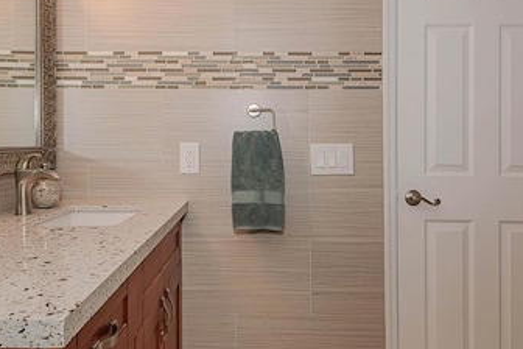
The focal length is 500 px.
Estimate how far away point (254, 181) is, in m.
1.96
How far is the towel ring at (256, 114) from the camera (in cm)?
205.7
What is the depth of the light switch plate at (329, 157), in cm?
206.1
